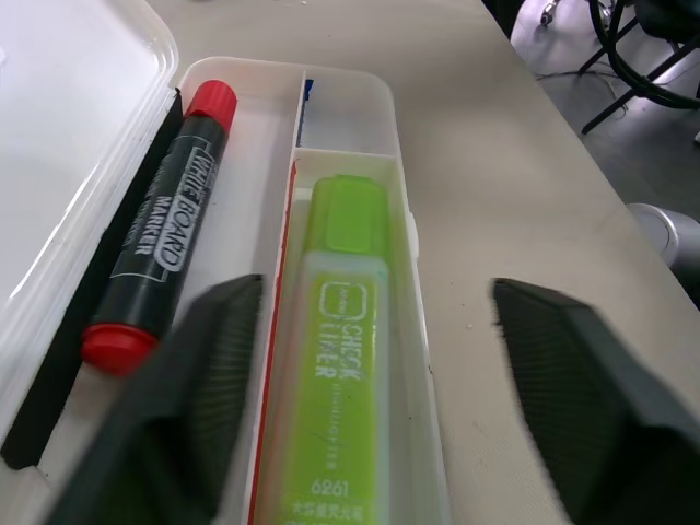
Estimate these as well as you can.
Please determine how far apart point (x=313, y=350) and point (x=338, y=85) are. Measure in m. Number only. 0.136
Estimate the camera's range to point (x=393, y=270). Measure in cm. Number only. 13.6
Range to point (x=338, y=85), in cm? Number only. 19.6
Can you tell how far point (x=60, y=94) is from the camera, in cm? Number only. 13.0
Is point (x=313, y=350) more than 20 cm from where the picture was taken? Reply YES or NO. NO
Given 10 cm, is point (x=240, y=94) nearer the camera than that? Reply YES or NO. NO
